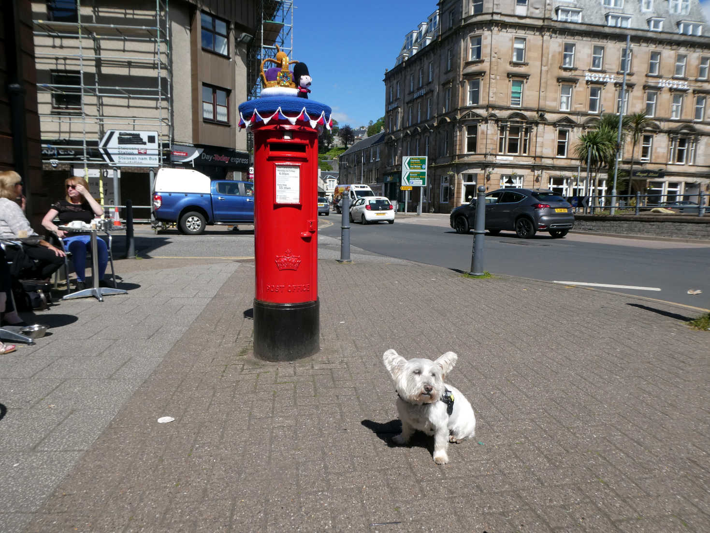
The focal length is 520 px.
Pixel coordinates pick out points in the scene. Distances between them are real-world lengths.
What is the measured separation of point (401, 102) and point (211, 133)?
128 feet

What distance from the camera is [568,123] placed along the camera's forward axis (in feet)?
151

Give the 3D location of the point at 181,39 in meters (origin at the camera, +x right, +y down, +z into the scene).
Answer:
(-8.26, -10.80, 24.67)

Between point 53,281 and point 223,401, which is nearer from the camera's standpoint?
point 223,401

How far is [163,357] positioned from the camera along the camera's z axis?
465cm

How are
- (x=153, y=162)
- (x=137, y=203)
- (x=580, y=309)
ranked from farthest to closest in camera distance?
(x=137, y=203), (x=153, y=162), (x=580, y=309)

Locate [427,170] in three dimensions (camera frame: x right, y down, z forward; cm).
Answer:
(701, -933, 5041)

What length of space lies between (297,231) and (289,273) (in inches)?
14.6

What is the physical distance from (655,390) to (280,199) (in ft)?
10.8

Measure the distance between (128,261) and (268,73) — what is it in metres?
7.18

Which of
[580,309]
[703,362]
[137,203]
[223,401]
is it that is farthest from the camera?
[137,203]

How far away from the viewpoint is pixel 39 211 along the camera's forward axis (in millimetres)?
8227

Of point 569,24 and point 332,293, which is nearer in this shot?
point 332,293

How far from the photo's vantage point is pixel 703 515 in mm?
2443

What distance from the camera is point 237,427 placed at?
3.28 meters

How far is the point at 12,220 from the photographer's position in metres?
5.23

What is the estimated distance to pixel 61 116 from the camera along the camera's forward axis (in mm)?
22875

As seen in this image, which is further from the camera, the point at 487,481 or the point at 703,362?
the point at 703,362

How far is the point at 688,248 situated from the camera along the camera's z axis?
16.0m

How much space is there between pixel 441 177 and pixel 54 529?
49483 millimetres

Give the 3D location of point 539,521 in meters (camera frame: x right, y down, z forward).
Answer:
(0.85, 1.18, 2.40)

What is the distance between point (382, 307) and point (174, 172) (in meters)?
13.0

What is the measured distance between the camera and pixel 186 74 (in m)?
25.0
